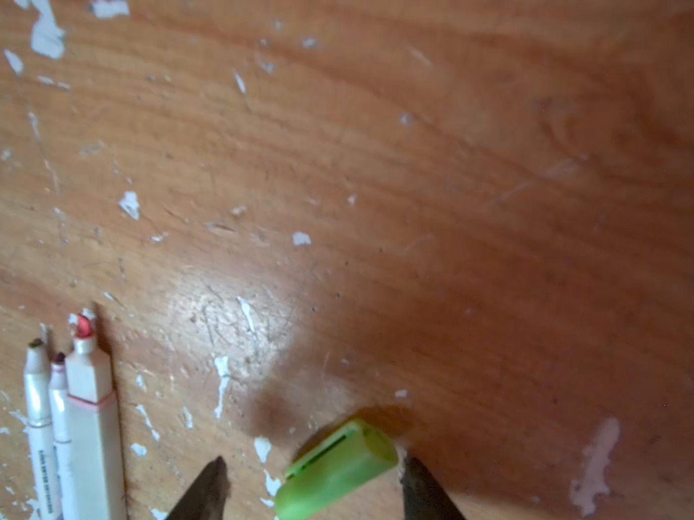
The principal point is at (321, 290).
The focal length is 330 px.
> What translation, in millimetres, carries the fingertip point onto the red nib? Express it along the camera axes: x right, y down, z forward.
-71, -38, 10
